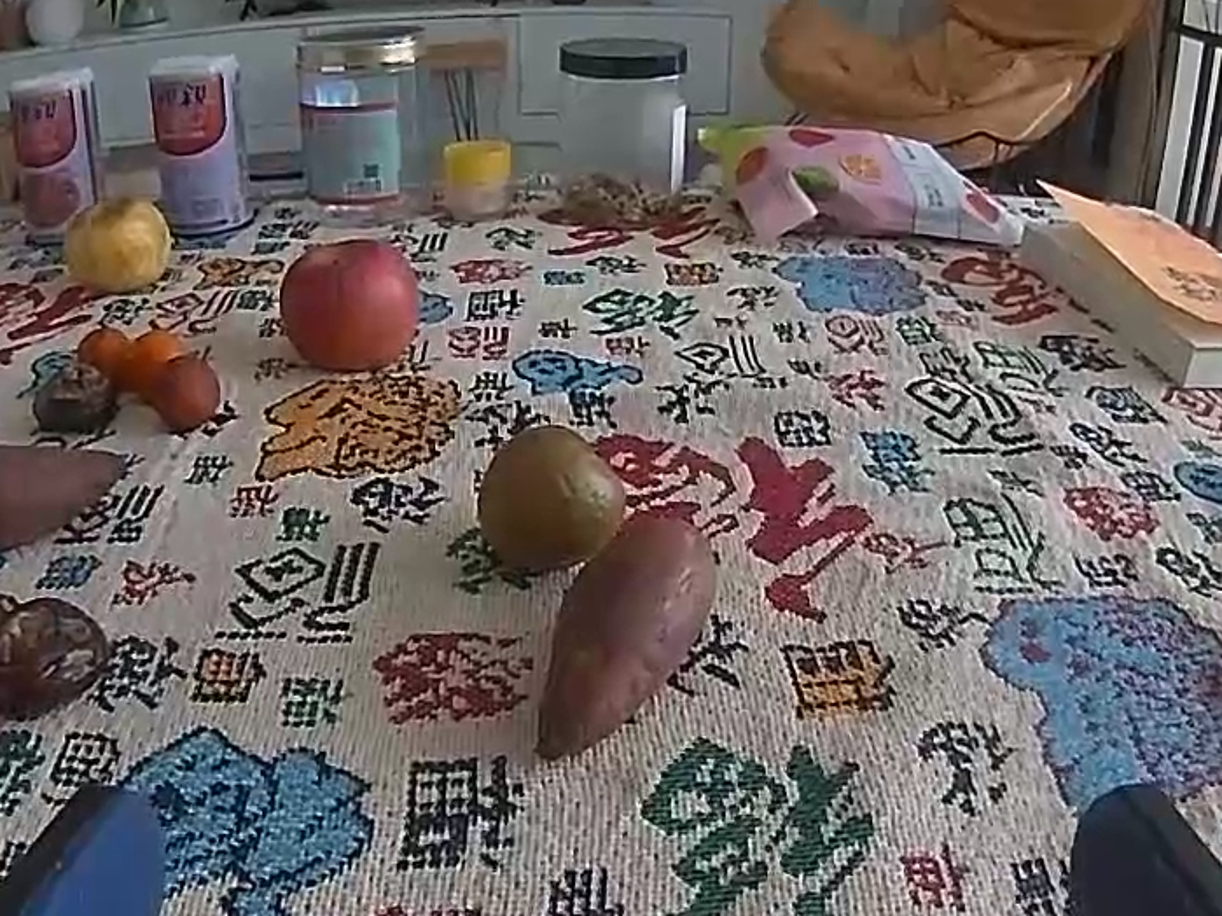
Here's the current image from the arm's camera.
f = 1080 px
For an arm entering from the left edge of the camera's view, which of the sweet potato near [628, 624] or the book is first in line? The sweet potato.
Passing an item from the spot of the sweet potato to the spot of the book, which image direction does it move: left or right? Right.
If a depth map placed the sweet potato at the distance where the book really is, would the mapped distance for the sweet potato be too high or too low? Too high.
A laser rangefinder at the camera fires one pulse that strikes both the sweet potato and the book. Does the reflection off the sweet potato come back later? No.
